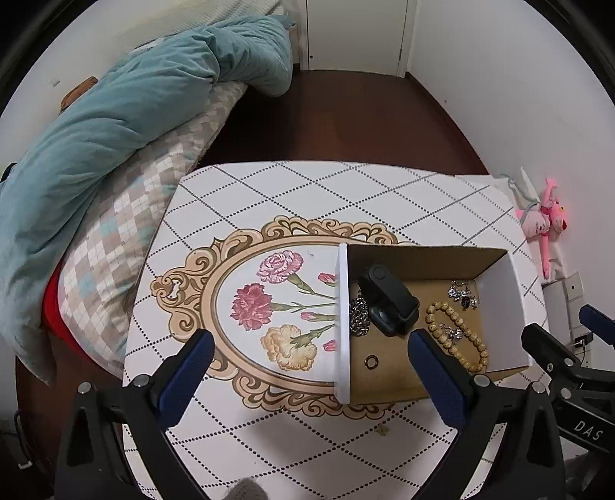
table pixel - x=308, y=192
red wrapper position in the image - no red wrapper in view
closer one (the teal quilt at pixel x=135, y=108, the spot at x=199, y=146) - the teal quilt at pixel x=135, y=108
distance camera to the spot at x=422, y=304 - 22.9 centimetres
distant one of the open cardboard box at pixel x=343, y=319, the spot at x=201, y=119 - the spot at x=201, y=119
